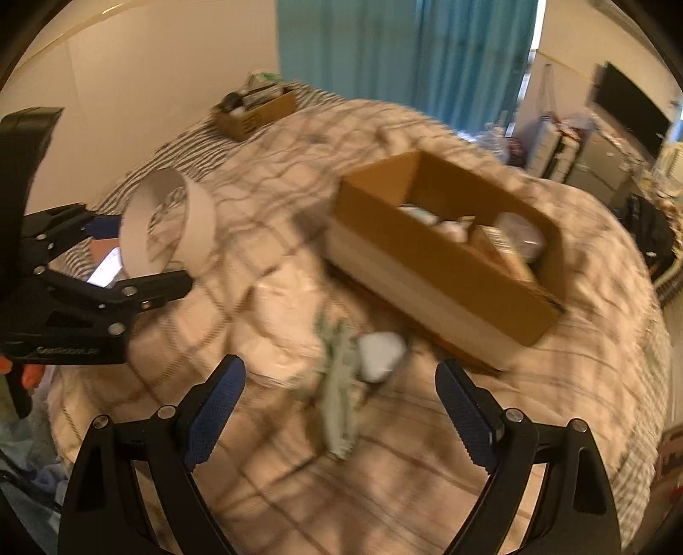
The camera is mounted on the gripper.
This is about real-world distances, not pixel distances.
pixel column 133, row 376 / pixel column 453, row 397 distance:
21.2 centimeters
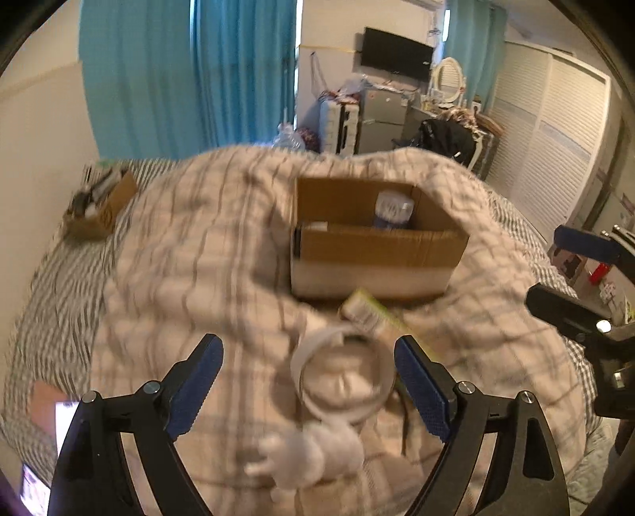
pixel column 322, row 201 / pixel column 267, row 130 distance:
215.6 centimeters
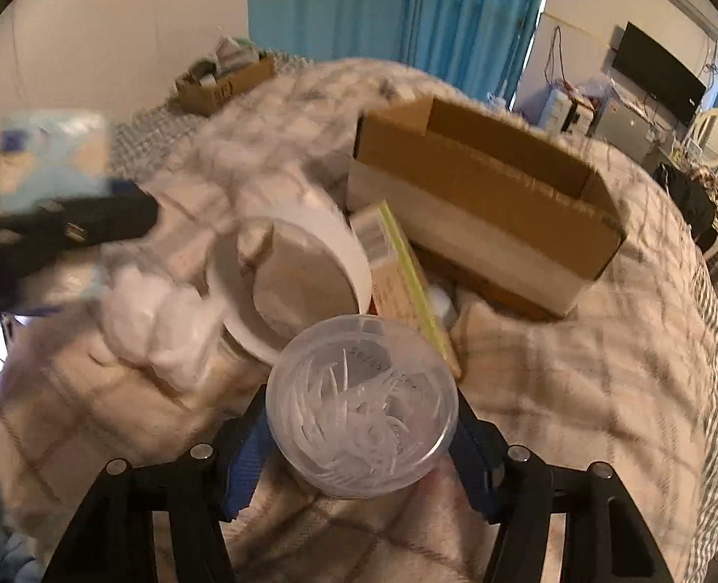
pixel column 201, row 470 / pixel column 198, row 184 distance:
23.9 centimeters
